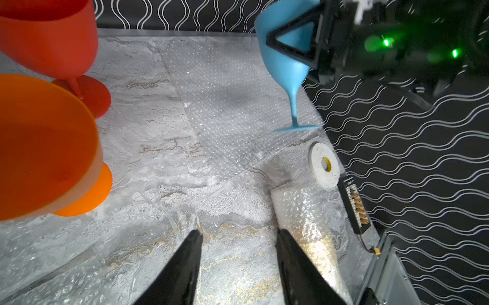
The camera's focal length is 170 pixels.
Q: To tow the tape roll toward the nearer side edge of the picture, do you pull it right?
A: yes
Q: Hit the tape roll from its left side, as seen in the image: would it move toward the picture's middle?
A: no
